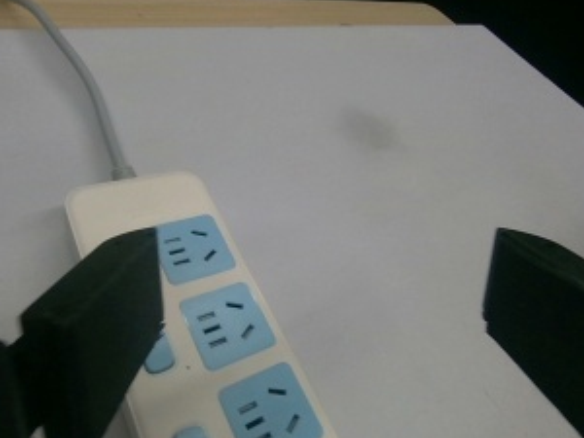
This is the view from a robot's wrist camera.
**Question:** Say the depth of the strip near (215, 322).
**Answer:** The distance from the camera to the strip near (215, 322) is 7.2 in.

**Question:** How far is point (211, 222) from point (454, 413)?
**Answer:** Going straight from point (211, 222) to point (454, 413) covers 6.6 in.

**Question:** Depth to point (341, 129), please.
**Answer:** Point (341, 129) has a depth from the camera of 14.0 in.

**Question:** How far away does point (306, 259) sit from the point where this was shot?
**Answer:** In this image, the depth of point (306, 259) is roughly 10.3 in.

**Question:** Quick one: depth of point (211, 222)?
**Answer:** Measured from the camera, point (211, 222) is 8.5 in away.

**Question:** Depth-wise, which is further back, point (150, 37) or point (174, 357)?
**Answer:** Between point (150, 37) and point (174, 357), the object deeper in the scene is point (150, 37).

